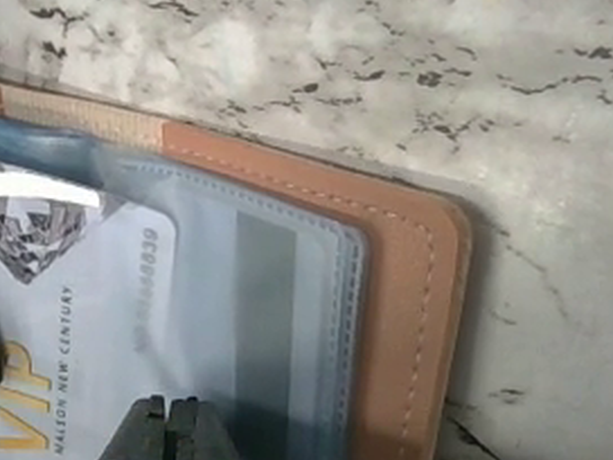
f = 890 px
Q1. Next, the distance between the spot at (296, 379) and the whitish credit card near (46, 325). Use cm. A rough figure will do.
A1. 5 centimeters

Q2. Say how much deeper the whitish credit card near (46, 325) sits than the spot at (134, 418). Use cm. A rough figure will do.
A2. 3 centimeters

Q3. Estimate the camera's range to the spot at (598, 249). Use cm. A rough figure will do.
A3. 11 centimeters

